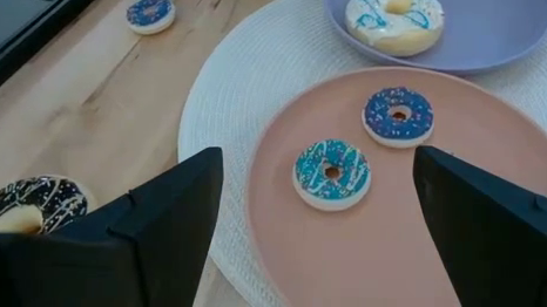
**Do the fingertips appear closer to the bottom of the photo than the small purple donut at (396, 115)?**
Yes.

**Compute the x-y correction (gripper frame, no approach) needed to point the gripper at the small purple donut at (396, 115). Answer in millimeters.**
It's 67 millimeters to the right and 47 millimeters down.

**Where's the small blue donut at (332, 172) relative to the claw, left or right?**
The answer is right.

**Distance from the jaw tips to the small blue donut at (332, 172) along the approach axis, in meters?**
Roughly 0.118 meters ahead of the tips.

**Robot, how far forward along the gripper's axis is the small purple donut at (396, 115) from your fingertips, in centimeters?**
15.4 centimeters forward.

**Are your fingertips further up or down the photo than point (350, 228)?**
In the photo, the fingertips appear further up.

